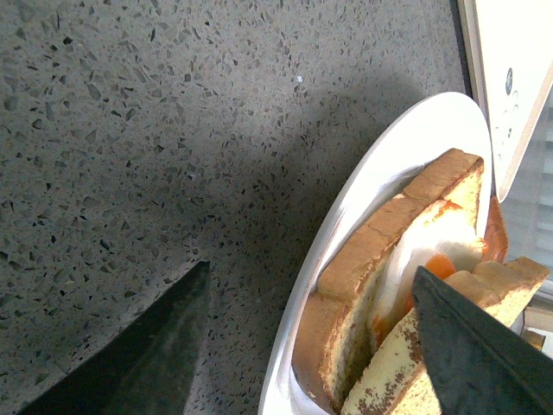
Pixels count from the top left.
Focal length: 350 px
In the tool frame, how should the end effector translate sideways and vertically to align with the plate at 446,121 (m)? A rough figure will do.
0.07m to the right, then 0.03m up.
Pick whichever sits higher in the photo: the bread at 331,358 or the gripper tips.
The gripper tips.
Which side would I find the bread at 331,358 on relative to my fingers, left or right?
Right.
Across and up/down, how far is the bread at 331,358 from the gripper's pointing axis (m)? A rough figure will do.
0.01m to the right, then 0.06m down.
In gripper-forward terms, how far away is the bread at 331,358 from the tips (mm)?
About 17mm.
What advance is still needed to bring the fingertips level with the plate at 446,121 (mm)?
About 77mm.
